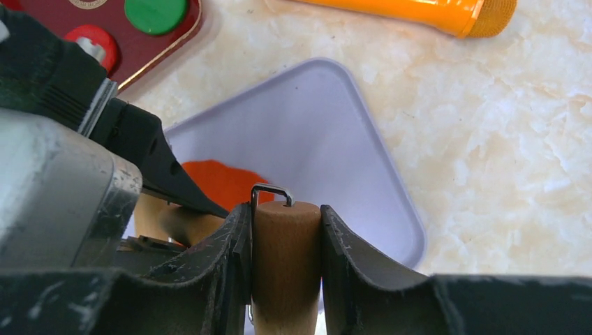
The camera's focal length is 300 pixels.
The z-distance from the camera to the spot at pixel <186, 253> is three inches.
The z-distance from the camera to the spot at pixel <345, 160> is eleven inches.
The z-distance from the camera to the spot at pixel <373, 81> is twelve inches.
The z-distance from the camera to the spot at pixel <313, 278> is five inches.
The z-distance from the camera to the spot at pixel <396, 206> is eleven inches.
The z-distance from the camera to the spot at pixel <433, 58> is eleven inches.
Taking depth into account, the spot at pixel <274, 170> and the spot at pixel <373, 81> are five inches apart.
